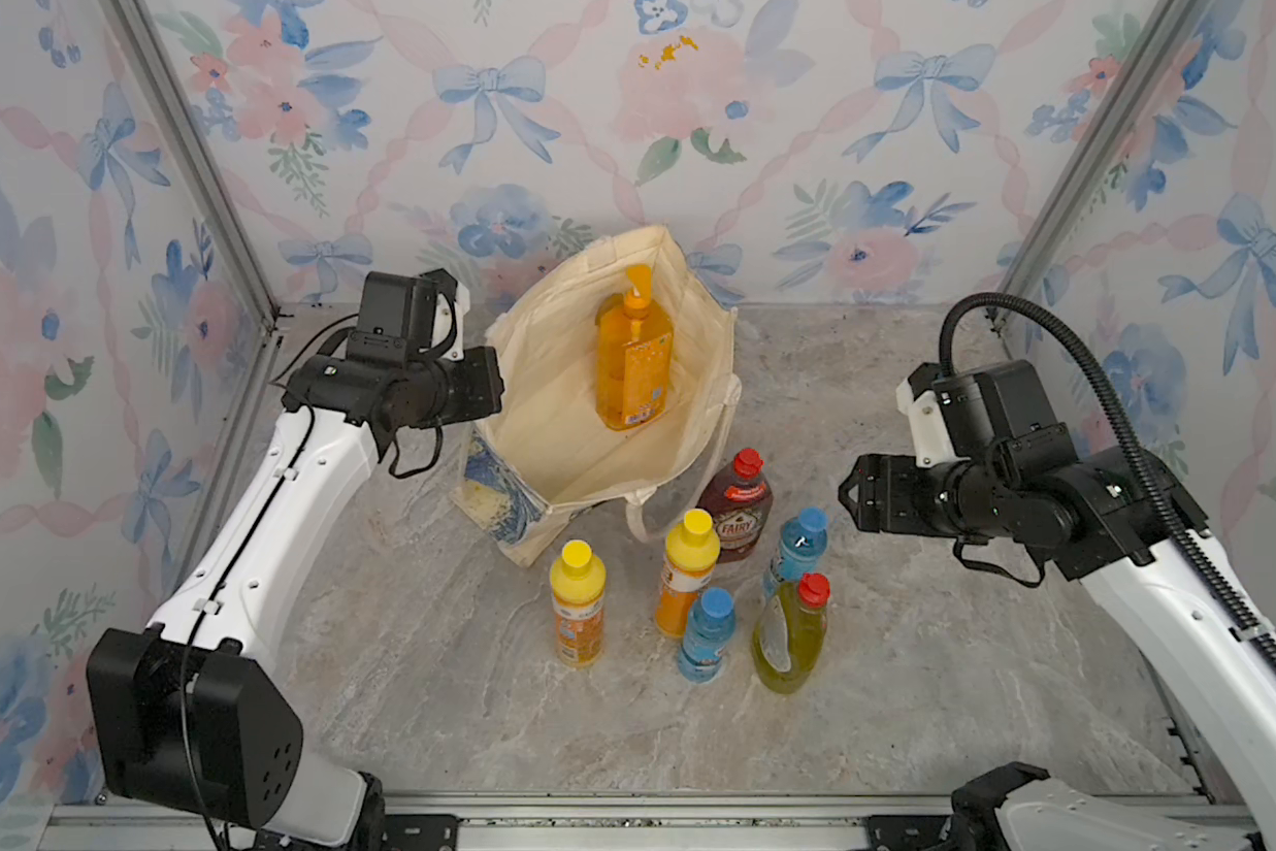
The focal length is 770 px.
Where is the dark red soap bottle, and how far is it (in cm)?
(738, 500), 85.5 cm
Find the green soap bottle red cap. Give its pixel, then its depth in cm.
(787, 639), 78.4 cm
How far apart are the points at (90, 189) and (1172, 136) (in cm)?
124.5
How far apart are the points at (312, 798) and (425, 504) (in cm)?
46.3
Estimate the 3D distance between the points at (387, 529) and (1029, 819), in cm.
73.7
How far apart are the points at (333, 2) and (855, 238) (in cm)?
79.2
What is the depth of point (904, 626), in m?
0.913
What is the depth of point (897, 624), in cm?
91.6
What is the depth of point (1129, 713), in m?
0.852
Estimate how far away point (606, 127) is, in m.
1.033
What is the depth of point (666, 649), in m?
0.892
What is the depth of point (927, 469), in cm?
64.0
